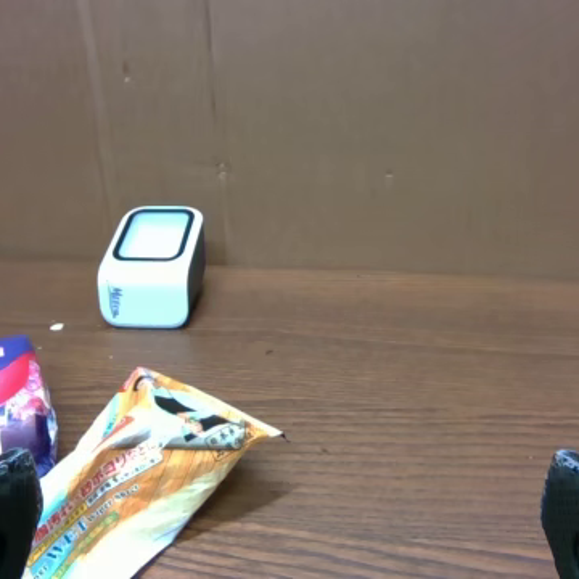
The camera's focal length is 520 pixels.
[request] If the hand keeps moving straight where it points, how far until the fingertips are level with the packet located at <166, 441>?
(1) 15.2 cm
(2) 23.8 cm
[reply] 1
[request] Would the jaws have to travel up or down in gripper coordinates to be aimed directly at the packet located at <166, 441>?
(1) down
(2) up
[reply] 1
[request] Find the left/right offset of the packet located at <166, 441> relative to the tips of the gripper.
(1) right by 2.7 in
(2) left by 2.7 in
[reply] 2
